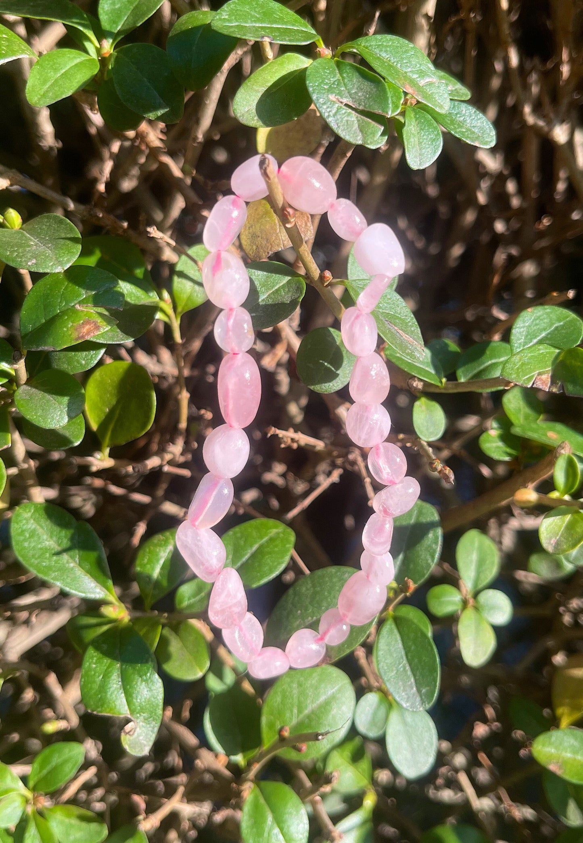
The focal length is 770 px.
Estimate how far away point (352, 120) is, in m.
0.103
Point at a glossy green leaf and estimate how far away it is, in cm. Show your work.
Position in the image: (310, 709)
Edge pixels: (264, 744), (347, 677)
Span in pixels = √((347 − 264)² + (744 − 677)²) = 107 px
True span ≈ 1.9 cm
Depth = focal length × true span ÷ span in pixels = 770 × 1.9 ÷ 107 = 13.7 cm
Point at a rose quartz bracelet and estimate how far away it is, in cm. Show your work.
Position in the image: (244, 408)
Edge pixels: (286, 669), (299, 159)
Span in pixels = √((299 − 286)² + (669 − 159)²) = 510 px
True span ≈ 7.8 cm
Depth = focal length × true span ÷ span in pixels = 770 × 7.8 ÷ 510 = 11.8 cm
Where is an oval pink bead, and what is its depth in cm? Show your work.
Position in the image: (239, 389)
Edge pixels: (238, 354), (239, 426)
Span in pixels = √((239 − 238)² + (426 − 354)²) = 72 px
True span ≈ 1.1 cm
Depth = focal length × true span ÷ span in pixels = 770 × 1.1 ÷ 72 = 11.8 cm
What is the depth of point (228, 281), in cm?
11.0
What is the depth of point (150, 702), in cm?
12.1
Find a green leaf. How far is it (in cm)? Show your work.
Position in the image: (123, 685)
Edge pixels: (106, 631), (147, 752)
Span in pixels = √((147 − 106)² + (752 − 631)²) = 128 px
True span ≈ 2.0 cm
Depth = focal length × true span ÷ span in pixels = 770 × 2.0 ÷ 128 = 12.0 cm
